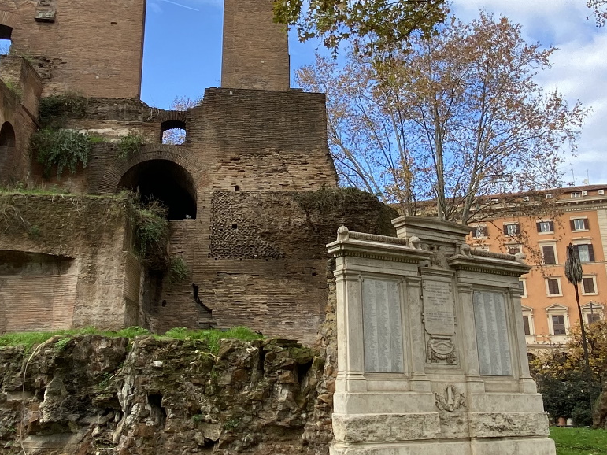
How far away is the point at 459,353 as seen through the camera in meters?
9.76

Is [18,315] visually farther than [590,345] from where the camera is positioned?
No

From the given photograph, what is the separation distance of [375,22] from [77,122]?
13593mm

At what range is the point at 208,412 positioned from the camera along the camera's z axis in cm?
909

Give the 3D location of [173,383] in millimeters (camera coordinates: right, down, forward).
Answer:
(-1734, 2079, 9174)

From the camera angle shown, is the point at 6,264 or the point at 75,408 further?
the point at 6,264

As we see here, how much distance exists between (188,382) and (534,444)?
5081mm

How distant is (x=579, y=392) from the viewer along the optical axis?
21.8 metres

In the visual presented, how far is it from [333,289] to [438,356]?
1.74 m

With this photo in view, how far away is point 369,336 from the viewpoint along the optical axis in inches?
355

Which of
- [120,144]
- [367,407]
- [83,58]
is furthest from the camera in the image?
[83,58]

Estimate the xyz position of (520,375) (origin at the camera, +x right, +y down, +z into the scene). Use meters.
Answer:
(3.31, 2.23, 10.38)

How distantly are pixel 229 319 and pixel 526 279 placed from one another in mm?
32931

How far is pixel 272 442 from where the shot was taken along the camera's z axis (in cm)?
912

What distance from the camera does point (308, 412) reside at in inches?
366

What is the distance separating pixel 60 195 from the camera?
1546 centimetres

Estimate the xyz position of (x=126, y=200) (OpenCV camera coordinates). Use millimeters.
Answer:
(-4124, -653, 15795)

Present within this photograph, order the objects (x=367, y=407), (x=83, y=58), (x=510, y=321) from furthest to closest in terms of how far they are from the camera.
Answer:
(x=83, y=58) → (x=510, y=321) → (x=367, y=407)

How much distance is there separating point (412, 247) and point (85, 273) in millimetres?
8299

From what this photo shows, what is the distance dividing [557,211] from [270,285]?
34.0ft

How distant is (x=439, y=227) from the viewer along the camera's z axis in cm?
1015

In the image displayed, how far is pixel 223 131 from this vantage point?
64.4 feet
